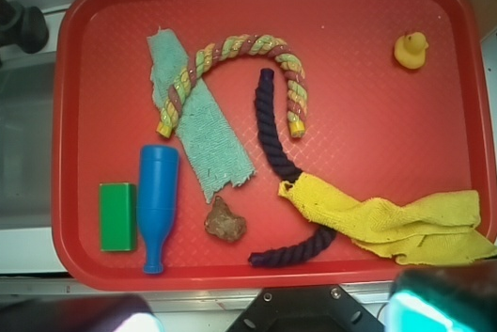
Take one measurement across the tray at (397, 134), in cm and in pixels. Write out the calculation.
True size ≈ 41.7 cm
Edge pixels: (54, 134), (491, 131)
Apparent size = √((491 - 54)² + (134 - 131)²) = 437 px
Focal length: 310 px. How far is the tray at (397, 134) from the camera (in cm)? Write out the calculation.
Depth = focal length · true size / apparent size = 310 · 41.7 / 437 = 29.6 cm
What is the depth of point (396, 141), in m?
0.299
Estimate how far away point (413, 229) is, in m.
0.277
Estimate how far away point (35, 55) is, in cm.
30.5
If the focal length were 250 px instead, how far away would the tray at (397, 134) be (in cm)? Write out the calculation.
Depth = focal length · true size / apparent size = 250 · 41.7 / 437 = 23.9 cm
